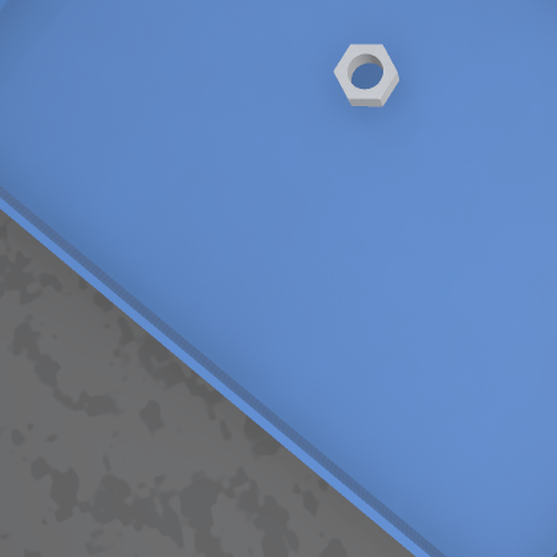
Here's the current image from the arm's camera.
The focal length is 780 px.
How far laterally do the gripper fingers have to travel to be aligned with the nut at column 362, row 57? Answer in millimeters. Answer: right: 11
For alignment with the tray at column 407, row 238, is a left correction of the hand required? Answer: No.
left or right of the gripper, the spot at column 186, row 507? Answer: left
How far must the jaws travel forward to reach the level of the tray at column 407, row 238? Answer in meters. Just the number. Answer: 0.127
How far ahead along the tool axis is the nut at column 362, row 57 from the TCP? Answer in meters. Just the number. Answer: 0.156
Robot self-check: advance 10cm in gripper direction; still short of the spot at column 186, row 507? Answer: No.
